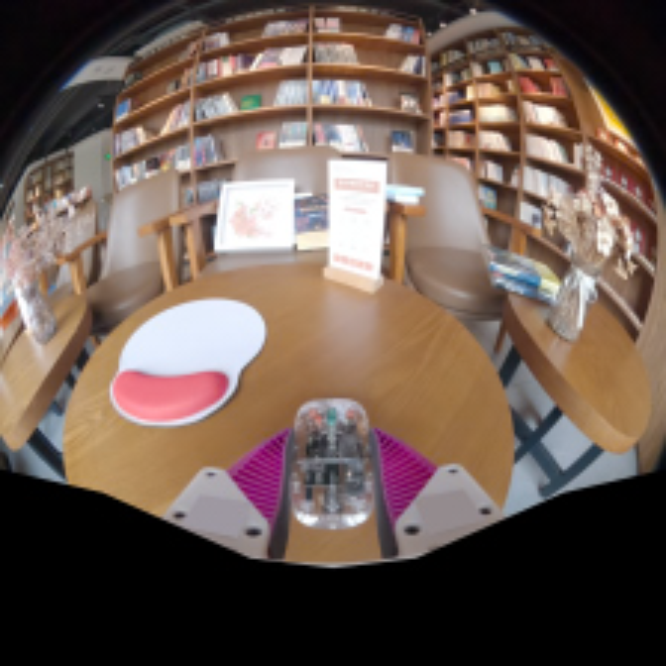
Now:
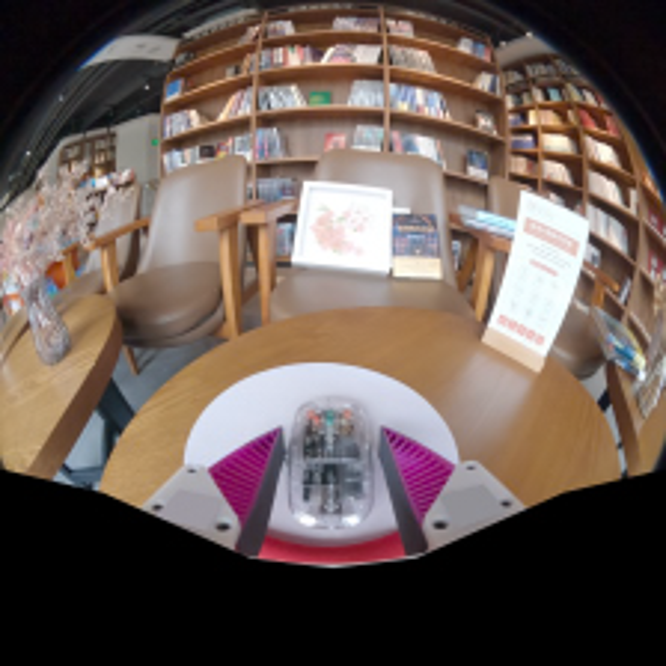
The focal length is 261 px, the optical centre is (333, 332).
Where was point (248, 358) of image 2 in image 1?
[163, 305]
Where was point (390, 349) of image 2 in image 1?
[249, 288]
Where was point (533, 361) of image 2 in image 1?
[365, 283]
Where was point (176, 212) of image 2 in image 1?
[127, 223]
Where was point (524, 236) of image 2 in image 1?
[336, 192]
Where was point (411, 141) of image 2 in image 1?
[334, 131]
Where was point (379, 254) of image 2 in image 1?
[284, 234]
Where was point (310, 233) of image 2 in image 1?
[229, 225]
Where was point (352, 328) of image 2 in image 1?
[229, 281]
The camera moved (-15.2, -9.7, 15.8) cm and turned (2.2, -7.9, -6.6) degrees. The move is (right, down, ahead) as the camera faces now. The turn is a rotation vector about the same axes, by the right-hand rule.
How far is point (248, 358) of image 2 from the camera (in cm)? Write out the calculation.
In image 1: (163, 305)
Lens distortion: too large to triangulate
Estimated depth ≈ 29.4 cm
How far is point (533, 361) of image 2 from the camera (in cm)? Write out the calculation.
In image 1: (365, 283)
Lens distortion: too large to triangulate
Estimated depth ≈ 28.1 cm
